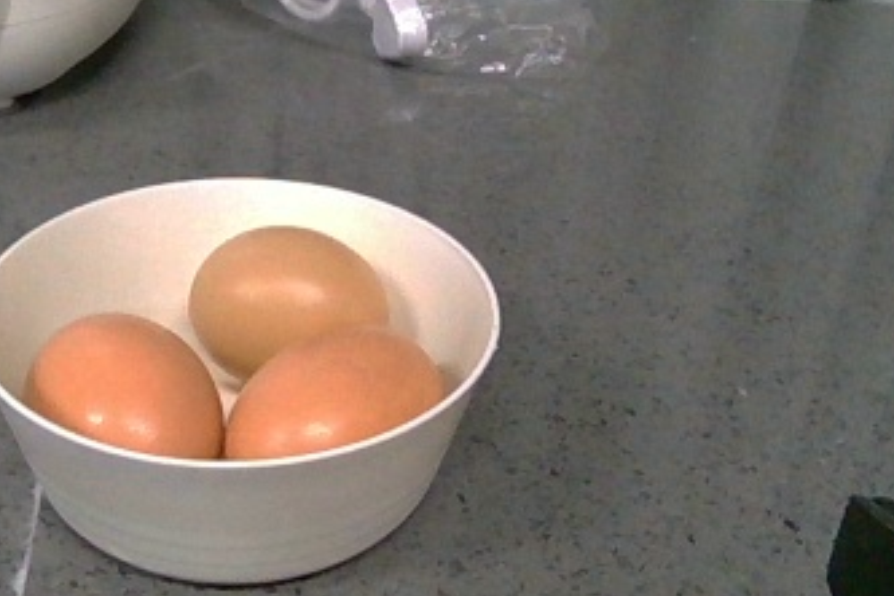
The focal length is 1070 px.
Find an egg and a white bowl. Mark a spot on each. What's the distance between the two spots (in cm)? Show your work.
Egg: pixel (114, 377), depth ≈ 22.7 cm
White bowl: pixel (191, 519), depth ≈ 20.7 cm
Gap in the image plane ≈ 3.2 cm
Depth gap = 22.7 - 20.7 = 2.0 cm
Total distance = √(gap in the image plane² + depth gap²) = √(3.2² + 2.0²) = 3.8 cm
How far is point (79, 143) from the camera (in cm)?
43.2
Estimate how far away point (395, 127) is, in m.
0.454
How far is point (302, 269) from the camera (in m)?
0.266
